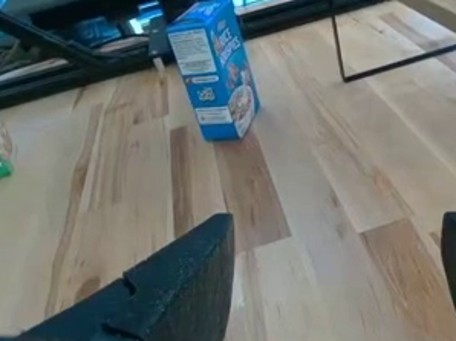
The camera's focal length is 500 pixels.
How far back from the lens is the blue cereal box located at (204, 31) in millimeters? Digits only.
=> 443
